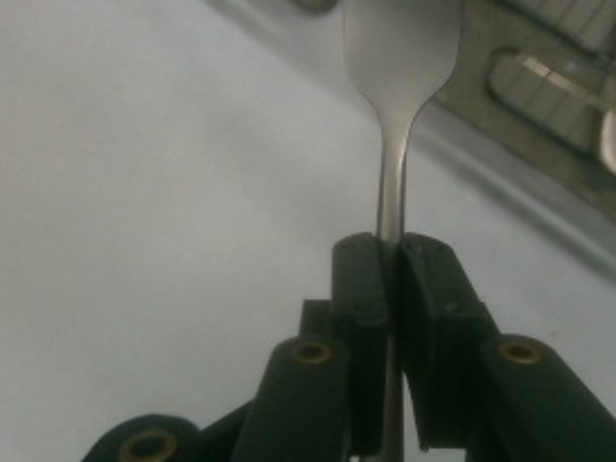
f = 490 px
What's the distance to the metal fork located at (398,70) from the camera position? about 0.118 meters
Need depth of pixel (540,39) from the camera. about 0.128 meters
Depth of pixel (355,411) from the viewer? about 0.075 meters
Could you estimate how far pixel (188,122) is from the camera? about 0.217 meters
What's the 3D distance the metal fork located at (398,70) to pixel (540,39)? about 0.043 meters
